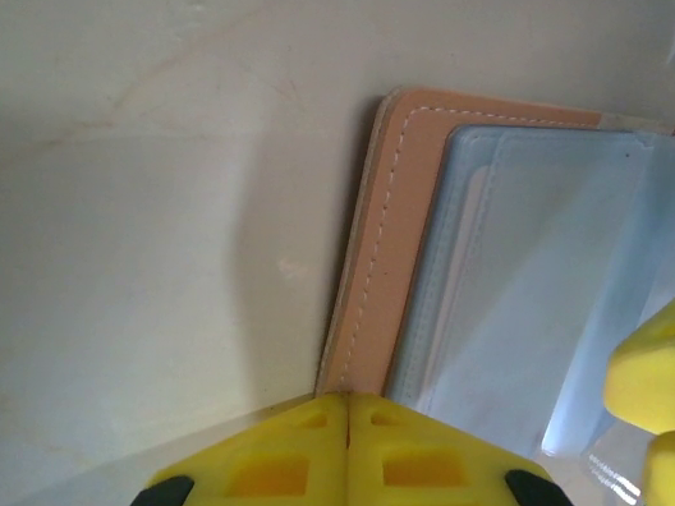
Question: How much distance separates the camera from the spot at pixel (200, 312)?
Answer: 7.0 cm

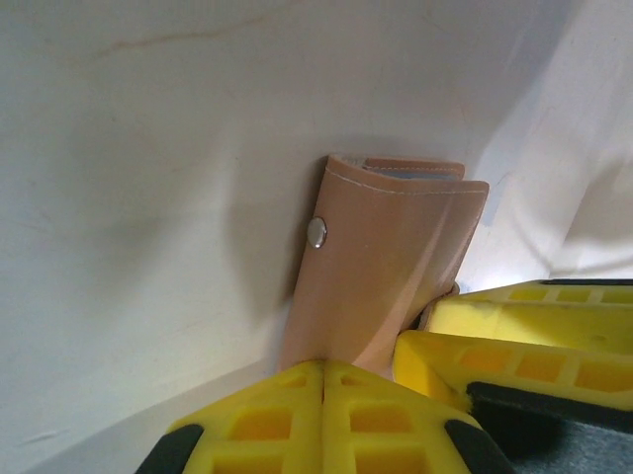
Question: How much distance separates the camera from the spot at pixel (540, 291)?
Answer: 12.1 cm

